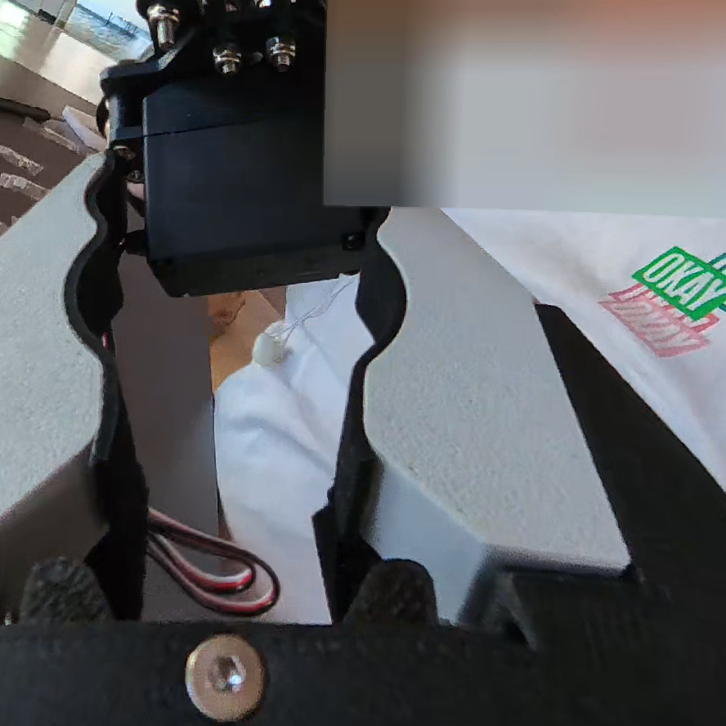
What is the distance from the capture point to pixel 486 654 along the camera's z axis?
0.06m

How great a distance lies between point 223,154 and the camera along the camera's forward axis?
110 millimetres

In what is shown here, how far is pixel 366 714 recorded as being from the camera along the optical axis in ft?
0.18

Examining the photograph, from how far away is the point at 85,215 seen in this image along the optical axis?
0.10 meters

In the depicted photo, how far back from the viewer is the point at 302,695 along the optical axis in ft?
0.18

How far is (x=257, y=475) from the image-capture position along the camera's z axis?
34.4cm

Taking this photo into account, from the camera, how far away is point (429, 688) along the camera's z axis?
58 mm

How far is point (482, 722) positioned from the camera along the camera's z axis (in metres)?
0.06
